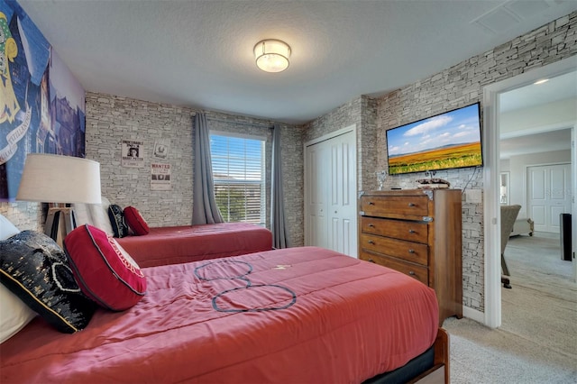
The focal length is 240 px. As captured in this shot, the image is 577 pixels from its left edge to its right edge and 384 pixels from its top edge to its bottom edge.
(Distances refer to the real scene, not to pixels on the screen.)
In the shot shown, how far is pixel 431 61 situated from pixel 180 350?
307cm

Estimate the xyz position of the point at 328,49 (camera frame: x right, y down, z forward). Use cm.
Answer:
(37, -131, 222)

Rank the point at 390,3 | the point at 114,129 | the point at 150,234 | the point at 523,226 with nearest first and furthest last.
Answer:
the point at 390,3 < the point at 150,234 < the point at 114,129 < the point at 523,226

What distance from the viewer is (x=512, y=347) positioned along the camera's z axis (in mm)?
1882

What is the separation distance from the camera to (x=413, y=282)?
4.30 feet

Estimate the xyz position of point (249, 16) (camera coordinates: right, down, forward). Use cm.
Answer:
(-29, -131, 181)

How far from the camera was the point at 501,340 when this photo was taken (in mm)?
1980

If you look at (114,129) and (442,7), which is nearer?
(442,7)

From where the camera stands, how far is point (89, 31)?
77.6 inches

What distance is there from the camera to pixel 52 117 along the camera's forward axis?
2.17m

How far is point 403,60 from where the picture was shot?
2443mm

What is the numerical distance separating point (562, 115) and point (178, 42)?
4.99 meters

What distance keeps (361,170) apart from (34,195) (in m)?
3.17

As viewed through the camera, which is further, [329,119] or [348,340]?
[329,119]

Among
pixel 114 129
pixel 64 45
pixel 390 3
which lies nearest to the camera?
pixel 390 3

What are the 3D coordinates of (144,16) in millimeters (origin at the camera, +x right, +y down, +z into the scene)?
(-1082, -1320, 1823)

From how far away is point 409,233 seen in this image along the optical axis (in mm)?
2338

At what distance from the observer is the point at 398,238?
8.04 ft

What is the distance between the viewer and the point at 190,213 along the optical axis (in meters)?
3.75

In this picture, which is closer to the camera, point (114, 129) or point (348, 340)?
point (348, 340)

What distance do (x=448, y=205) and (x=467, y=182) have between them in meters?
0.39

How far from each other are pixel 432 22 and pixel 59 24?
9.55 ft

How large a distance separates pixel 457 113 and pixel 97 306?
3171 millimetres
